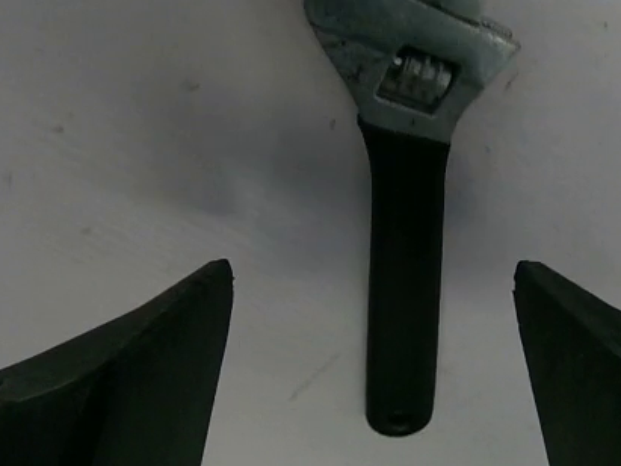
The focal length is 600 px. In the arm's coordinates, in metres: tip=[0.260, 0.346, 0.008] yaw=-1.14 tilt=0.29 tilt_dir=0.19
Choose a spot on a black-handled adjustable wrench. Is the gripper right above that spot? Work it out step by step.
Black-handled adjustable wrench: at (401, 195)
Where the gripper would land: (366, 227)
Error right in the picture ≈ 0.009 m
Error up in the picture ≈ 0.012 m
Picture right, in the arm's axes = (cos(yaw), sin(yaw)) = (cos(-1.14), sin(-1.14)) = (0.418, -0.909)
Picture up, in the arm's axes = (-sin(yaw), cos(yaw)) = (0.909, 0.418)
Move = error right × picture right + error up × picture up = 0.009 × (0.418, -0.909) + 0.012 × (0.909, 0.418) = (0.015, -0.003) m
Target = tip + move = (0.260, 0.346) + (0.015, -0.003) = (0.275, 0.343) m
Length of the move = √(0.015² + (-0.003)²) = 0.015 m
Lined up (within 0.02 m)? 0.015 < 0.02, so yes
